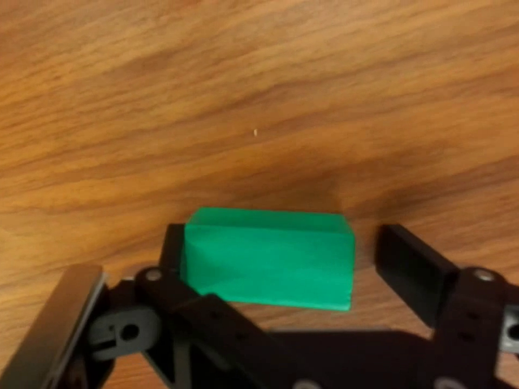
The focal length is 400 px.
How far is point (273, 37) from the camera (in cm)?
15.2
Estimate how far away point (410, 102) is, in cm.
15.0
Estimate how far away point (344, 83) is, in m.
0.152
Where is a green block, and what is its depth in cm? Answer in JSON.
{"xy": [269, 268], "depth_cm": 14.7}
